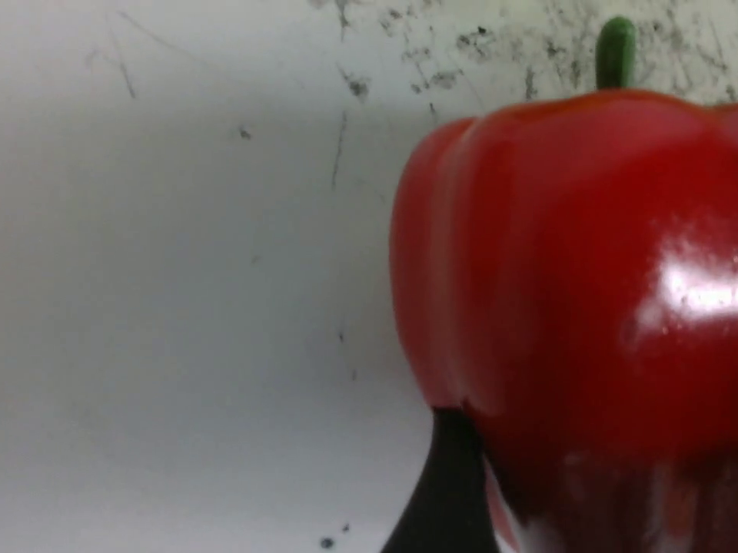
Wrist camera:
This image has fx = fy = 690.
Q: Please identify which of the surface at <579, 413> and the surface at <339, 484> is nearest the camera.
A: Of the surface at <579, 413> and the surface at <339, 484>, the lower depth value goes to the surface at <579, 413>.
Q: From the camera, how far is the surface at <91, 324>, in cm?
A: The camera sees the surface at <91, 324> at a depth of 14.7 cm.
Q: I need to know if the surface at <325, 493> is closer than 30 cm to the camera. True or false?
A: True
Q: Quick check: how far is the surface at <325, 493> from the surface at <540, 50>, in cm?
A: The distance from the surface at <325, 493> to the surface at <540, 50> is 10.9 cm.
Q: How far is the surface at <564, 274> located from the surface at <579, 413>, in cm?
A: The surface at <564, 274> and the surface at <579, 413> are 1.7 cm apart.
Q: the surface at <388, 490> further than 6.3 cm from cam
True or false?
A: True
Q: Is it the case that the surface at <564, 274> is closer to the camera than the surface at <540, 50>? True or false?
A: True
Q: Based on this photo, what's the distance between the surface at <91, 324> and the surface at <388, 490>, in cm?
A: The vector from the surface at <91, 324> to the surface at <388, 490> has a length of 7.1 cm.
